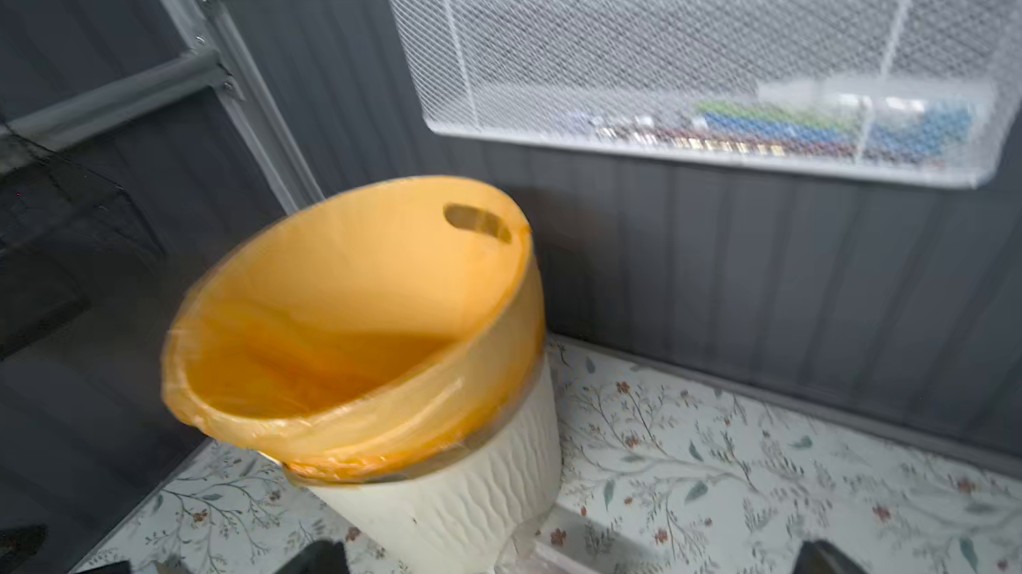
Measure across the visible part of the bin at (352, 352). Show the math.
Physical size: about 25.2 cm
Edges: (311, 488), (503, 193)
Apparent size = sqrt((503 - 311)^2 + (488 - 193)^2) = 352 px
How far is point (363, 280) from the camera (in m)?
0.464
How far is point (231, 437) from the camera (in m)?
0.260
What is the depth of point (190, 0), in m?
0.564
